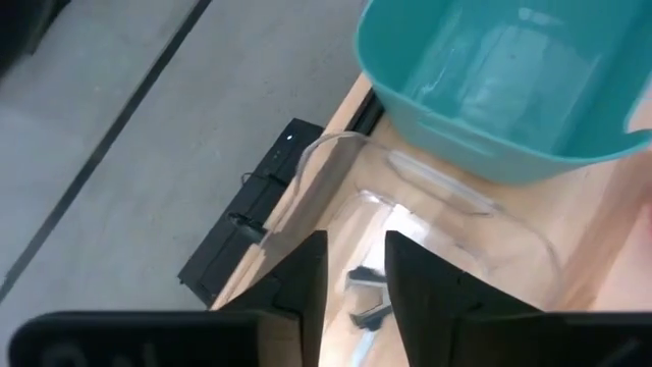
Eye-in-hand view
Of point (x=311, y=97) and point (x=515, y=257), which is a longer way from the camera? Answer in a sentence. Answer: It would be point (x=311, y=97).
Of point (x=270, y=292) and point (x=533, y=126), which is a longer way from the camera? Answer in a sentence. Answer: It would be point (x=533, y=126).
Of point (x=569, y=115) and point (x=48, y=201), which is a longer way from the camera? Answer in a sentence. Answer: It would be point (x=48, y=201).
distance from camera to point (x=223, y=144)? I need it in meters. Tell me briefly. Answer: Somewhere near 1.406 m.
